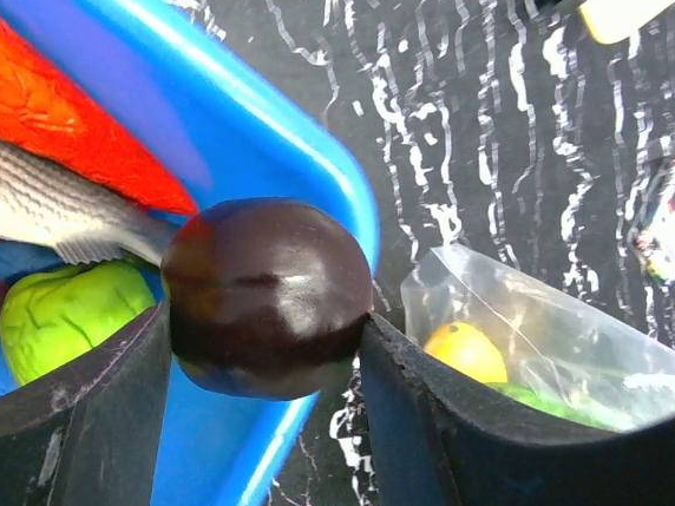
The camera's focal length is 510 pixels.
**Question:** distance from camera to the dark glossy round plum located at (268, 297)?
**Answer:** Approximately 12.6 centimetres.

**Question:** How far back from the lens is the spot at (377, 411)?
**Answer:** Looks like 12.3 centimetres.

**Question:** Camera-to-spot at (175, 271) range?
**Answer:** 13.4 centimetres from the camera.

